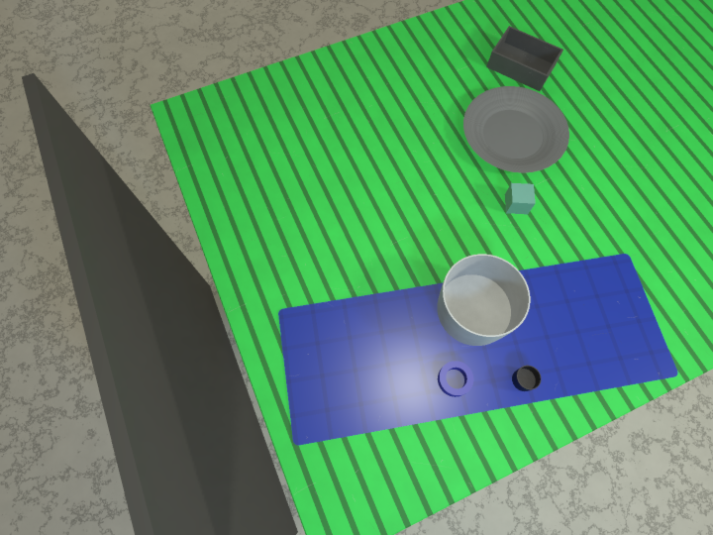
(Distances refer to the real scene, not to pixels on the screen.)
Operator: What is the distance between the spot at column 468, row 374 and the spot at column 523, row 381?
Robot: About 8.7 cm
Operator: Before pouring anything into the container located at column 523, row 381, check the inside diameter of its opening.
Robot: About 3.3 cm
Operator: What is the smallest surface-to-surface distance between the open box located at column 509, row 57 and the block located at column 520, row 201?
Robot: About 24.3 cm
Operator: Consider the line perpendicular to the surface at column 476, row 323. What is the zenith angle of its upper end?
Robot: About 0 deg
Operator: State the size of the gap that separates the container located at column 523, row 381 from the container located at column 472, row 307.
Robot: About 5.1 cm
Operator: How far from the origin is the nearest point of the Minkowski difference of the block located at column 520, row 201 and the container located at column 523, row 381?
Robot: About 27.3 cm
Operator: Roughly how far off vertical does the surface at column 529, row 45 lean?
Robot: About 0 deg
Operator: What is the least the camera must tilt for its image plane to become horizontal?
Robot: About 22 deg
